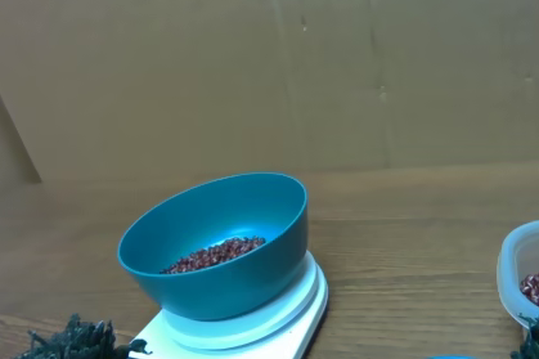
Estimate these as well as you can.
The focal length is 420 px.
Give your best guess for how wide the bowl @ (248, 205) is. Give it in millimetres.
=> 137 millimetres, roughly.
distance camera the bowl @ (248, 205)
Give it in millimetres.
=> Somewhere near 446 millimetres.
